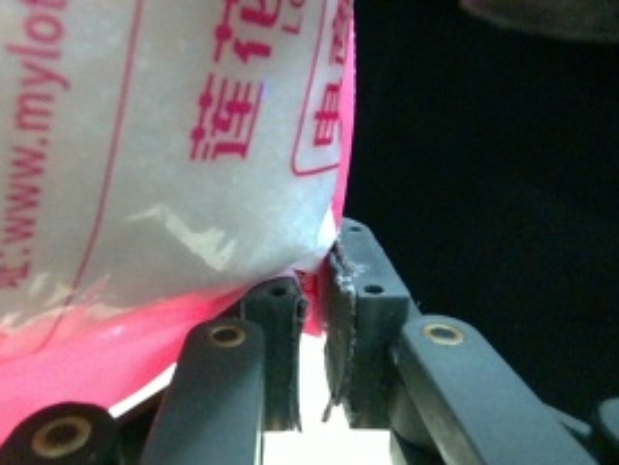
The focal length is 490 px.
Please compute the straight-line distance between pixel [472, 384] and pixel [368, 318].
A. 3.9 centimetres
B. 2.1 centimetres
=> B. 2.1 centimetres
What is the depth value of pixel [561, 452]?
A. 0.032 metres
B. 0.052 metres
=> B. 0.052 metres
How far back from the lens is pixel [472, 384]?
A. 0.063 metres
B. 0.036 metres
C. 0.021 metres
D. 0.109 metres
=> A. 0.063 metres
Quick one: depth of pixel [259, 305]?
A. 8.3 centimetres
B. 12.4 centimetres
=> A. 8.3 centimetres
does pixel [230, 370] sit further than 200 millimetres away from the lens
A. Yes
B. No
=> B. No
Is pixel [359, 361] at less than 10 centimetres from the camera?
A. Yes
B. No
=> A. Yes
